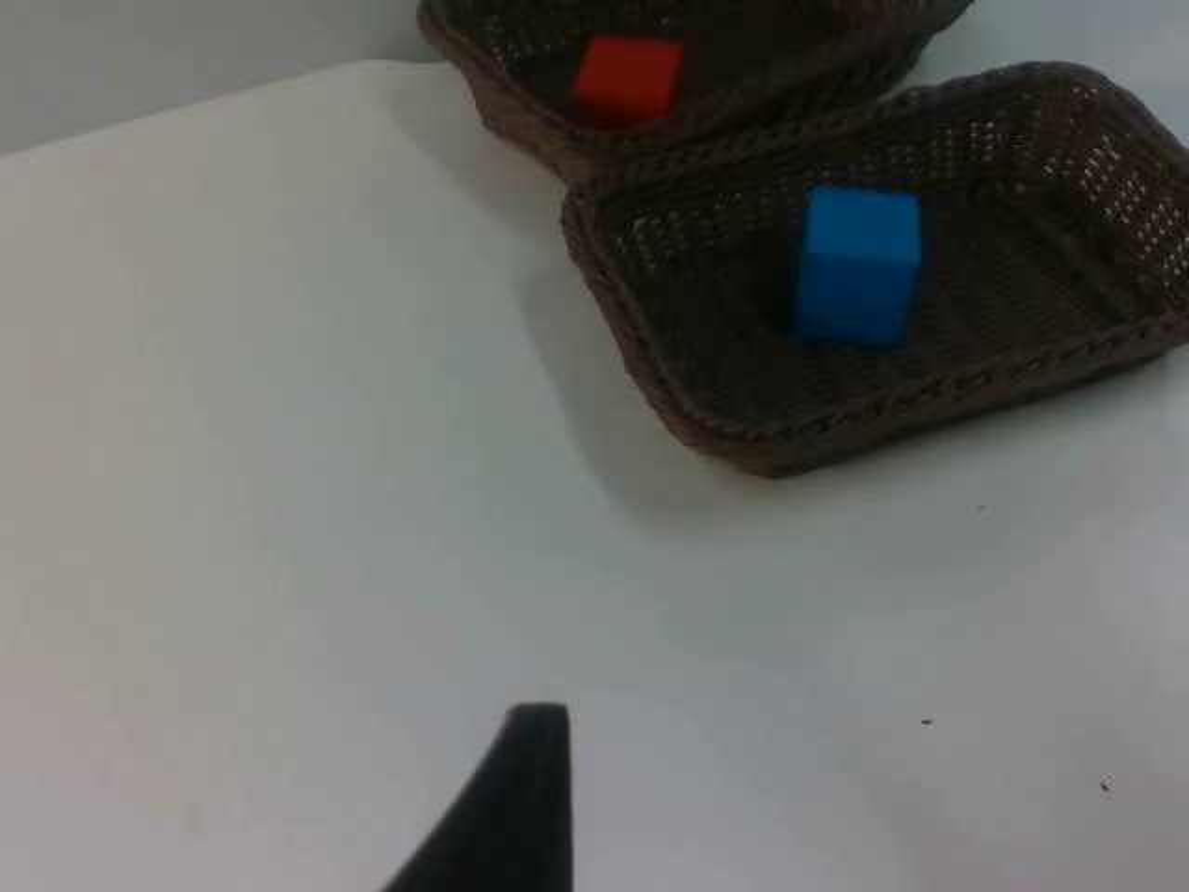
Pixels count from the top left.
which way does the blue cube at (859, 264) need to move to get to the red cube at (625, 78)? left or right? left
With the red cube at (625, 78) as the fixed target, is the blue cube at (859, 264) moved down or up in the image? up
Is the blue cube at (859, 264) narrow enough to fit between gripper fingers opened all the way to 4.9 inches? Yes.
